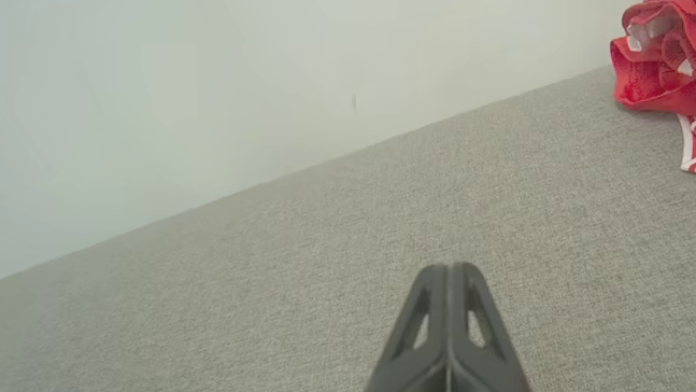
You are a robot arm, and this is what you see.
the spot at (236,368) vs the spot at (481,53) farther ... The spot at (481,53).
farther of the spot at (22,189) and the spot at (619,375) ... The spot at (22,189).
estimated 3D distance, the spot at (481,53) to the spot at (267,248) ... 14 in.
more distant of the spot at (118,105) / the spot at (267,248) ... The spot at (118,105).
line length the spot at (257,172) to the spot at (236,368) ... 18 in.
